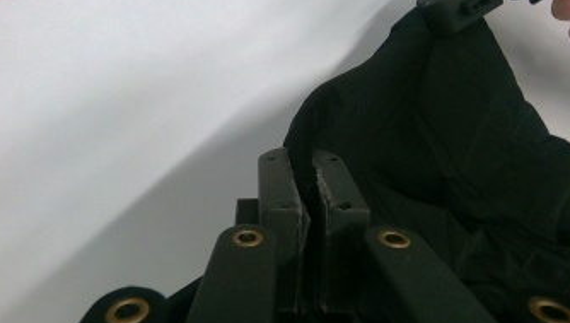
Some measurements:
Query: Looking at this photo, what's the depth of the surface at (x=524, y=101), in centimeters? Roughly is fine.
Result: 22 cm
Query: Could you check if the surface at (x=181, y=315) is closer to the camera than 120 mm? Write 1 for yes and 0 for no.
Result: 1
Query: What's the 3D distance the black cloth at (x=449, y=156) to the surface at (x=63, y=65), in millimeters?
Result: 207 mm
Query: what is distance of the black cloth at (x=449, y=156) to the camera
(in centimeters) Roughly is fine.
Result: 20 cm
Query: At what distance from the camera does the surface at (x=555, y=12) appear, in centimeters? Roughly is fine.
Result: 22 cm
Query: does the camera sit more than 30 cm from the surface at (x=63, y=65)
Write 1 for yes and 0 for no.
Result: 0
